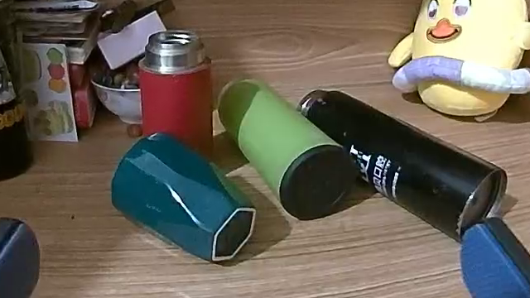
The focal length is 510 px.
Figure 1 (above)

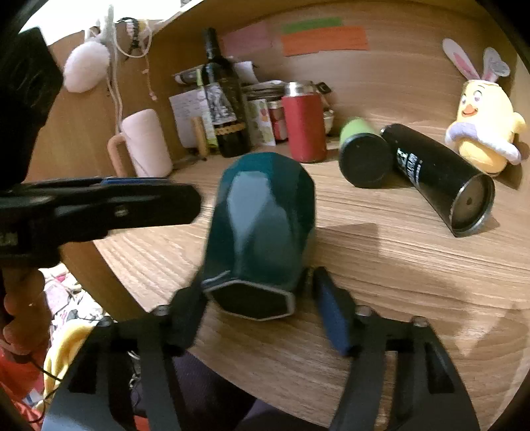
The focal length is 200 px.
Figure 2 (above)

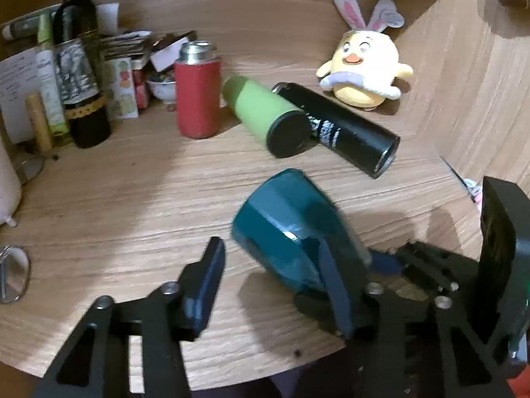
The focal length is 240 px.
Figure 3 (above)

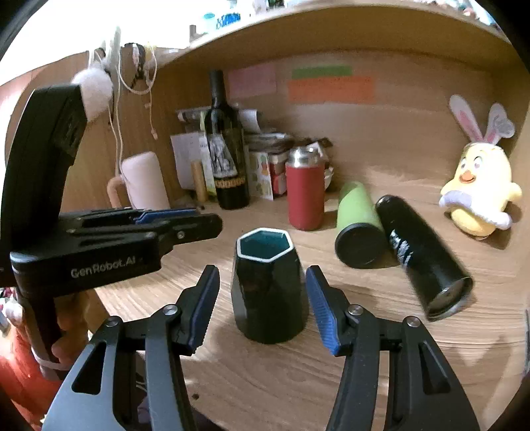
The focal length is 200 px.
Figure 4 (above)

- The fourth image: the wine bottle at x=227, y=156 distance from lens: 379 mm
